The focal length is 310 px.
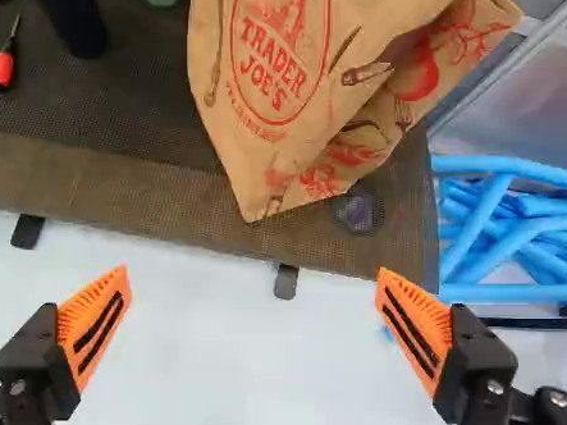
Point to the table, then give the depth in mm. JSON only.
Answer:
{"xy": [127, 192], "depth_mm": 424}

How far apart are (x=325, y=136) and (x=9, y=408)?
0.837ft

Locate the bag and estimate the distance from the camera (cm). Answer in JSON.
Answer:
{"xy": [274, 71], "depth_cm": 36.4}

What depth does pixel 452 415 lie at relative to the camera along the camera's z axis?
0.121 m

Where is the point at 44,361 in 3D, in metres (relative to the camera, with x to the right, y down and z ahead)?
(-0.087, 0.055, 0.103)

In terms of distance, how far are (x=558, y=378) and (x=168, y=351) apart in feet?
4.450

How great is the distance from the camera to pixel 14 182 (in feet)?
1.294

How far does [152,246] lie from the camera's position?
1031mm

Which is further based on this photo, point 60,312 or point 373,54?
point 373,54

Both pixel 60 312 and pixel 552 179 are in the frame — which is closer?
pixel 60 312

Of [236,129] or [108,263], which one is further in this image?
[108,263]

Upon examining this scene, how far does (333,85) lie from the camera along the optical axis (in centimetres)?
23.4

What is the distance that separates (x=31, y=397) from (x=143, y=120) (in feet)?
1.478

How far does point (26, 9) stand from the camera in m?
0.494

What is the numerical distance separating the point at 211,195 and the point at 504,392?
394mm

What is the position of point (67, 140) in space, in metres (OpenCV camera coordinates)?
(-0.328, -0.110, 0.432)

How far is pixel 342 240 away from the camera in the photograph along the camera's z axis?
18.36 inches

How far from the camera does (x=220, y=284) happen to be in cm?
103.0

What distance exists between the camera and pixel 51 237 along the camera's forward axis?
0.974 metres
